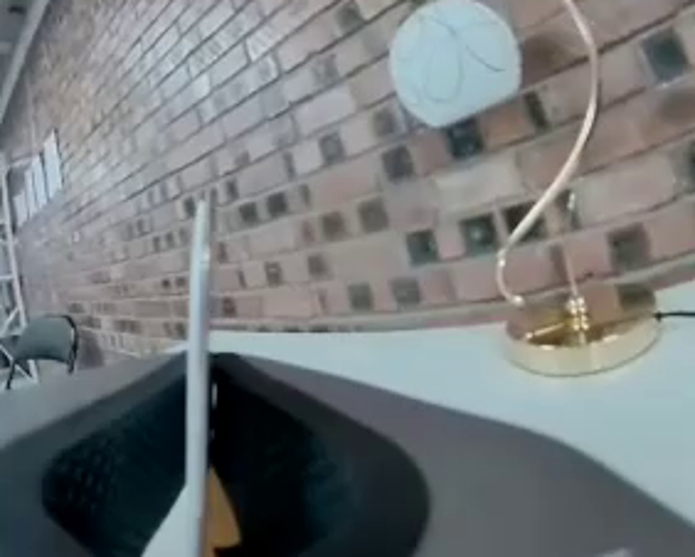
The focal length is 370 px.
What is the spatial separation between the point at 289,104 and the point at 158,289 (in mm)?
654

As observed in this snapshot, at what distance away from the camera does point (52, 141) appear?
1.25 m

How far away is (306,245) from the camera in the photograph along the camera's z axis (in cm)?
65.9

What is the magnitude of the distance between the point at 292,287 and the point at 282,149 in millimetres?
253

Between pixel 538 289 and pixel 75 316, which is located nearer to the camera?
pixel 538 289

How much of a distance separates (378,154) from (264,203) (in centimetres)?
24.6

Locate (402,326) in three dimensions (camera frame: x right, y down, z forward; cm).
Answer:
(8.4, 7.3, 60.8)

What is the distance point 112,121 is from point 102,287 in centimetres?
62.1

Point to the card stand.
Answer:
(198, 373)

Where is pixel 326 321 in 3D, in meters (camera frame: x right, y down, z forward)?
(-0.035, 0.075, 0.680)

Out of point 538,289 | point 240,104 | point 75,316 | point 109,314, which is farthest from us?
point 75,316

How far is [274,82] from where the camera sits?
59.6 cm

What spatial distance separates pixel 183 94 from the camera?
2.369 ft

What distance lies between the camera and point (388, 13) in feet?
1.54

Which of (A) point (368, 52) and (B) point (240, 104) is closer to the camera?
(A) point (368, 52)

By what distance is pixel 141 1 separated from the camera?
71.8 cm

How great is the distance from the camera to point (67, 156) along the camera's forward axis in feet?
3.85

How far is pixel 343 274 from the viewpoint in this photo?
0.64 m
